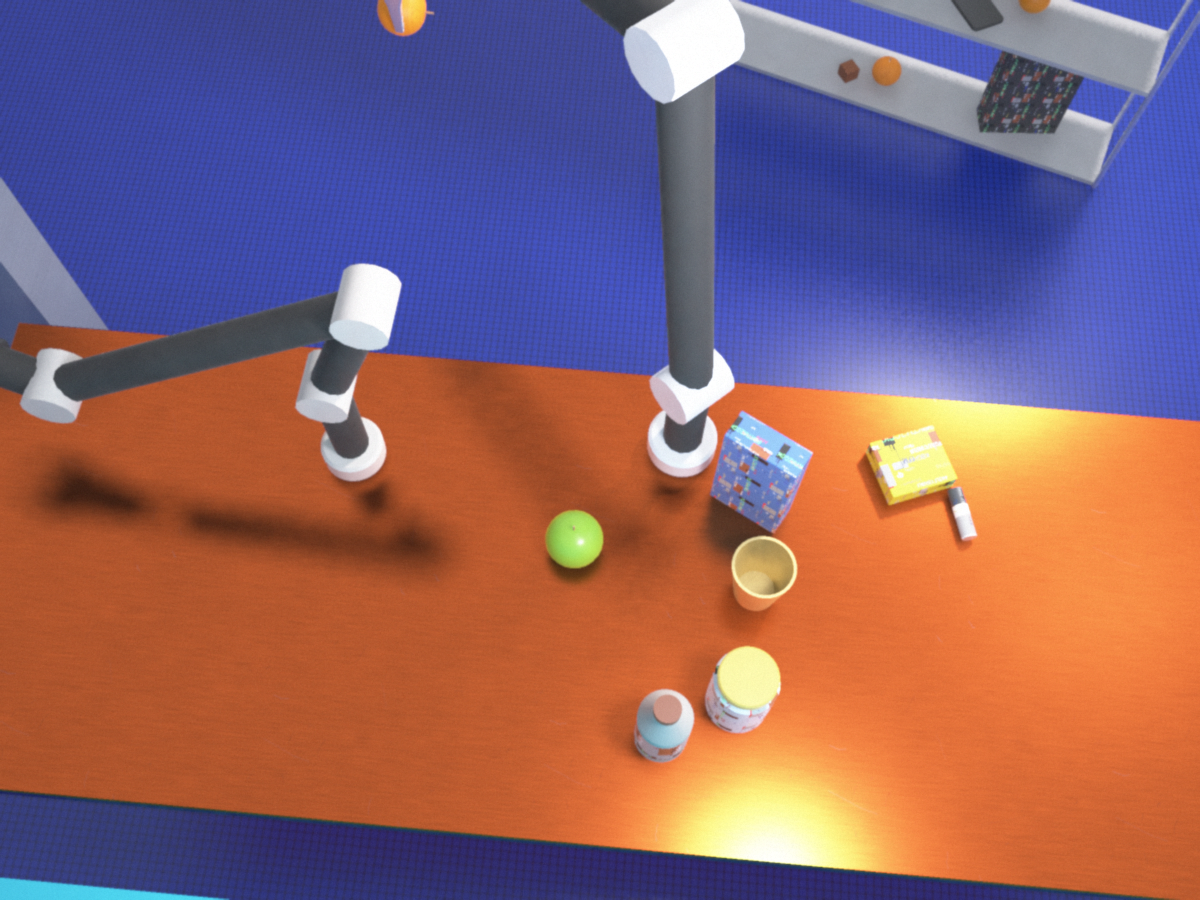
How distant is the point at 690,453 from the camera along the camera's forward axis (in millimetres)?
1507

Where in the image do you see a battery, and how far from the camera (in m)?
(962, 513), 1.496 m

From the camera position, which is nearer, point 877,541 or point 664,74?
point 664,74

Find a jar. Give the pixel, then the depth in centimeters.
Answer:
(742, 689), 129.7 centimeters

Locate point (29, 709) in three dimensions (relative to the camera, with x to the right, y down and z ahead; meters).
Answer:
(-0.655, 0.298, 1.403)

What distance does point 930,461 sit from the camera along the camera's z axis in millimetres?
1515

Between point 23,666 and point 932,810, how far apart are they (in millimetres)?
1055

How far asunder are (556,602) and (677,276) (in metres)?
0.462

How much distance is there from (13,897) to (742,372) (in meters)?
1.699

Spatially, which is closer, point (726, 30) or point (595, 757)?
point (726, 30)

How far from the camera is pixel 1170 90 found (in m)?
2.637

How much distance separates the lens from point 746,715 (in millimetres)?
1310

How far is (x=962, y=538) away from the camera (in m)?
1.491

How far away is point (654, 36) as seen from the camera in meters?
0.937

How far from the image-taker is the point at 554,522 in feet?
4.751

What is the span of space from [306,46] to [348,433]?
1.534 m

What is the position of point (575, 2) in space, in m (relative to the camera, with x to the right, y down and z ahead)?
(-0.055, -0.996, 2.722)

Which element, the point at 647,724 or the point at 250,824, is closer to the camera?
the point at 647,724

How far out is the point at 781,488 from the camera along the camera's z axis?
54.53 inches
